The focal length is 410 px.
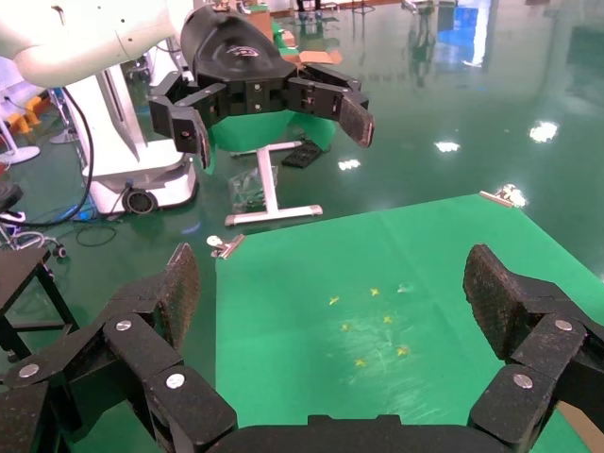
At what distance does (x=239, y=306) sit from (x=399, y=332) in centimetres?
24.8

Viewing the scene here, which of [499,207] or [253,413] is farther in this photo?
[499,207]

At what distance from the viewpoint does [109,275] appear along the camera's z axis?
1810 mm

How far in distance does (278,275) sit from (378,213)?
0.26 metres

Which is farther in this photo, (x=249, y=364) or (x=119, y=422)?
(x=119, y=422)

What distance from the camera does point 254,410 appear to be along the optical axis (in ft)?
1.64

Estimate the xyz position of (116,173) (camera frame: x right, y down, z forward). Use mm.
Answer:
(-952, -274, 2109)

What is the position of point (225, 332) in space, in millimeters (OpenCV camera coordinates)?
(-113, 156, 602)

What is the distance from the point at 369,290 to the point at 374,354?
0.13m

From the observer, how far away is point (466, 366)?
52.4 cm

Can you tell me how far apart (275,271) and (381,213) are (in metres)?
0.26

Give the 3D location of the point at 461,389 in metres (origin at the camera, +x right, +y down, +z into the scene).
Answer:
(0.194, 0.199, 0.499)

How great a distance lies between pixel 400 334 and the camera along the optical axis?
578 millimetres

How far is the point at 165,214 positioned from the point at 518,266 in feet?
6.21

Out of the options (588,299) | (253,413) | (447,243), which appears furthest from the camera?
(447,243)

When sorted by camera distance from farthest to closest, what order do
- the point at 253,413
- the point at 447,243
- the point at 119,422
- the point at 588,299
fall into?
the point at 119,422 → the point at 447,243 → the point at 588,299 → the point at 253,413

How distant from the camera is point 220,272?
2.366ft

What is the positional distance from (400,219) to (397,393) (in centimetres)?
39.2

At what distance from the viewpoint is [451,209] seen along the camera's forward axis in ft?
2.70

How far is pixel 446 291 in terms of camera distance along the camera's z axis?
63.8cm

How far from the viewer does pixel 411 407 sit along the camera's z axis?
0.49 m

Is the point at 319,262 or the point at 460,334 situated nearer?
the point at 460,334

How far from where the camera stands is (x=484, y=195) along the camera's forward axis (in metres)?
0.85
